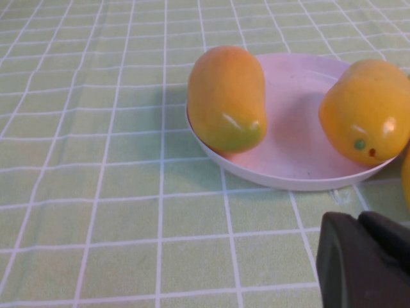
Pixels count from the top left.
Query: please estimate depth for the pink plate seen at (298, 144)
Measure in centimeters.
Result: Looks like 32.7 cm.
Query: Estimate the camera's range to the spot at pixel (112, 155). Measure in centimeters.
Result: Depth: 32.8 cm.
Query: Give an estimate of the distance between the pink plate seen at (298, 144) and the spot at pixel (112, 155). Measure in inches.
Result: Best guess: 6.2 in.
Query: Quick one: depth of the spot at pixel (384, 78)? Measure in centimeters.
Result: Approximately 28.8 cm.
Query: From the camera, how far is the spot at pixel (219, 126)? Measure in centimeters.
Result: 28.0 cm or so.
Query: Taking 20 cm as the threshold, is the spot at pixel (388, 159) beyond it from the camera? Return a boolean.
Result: True
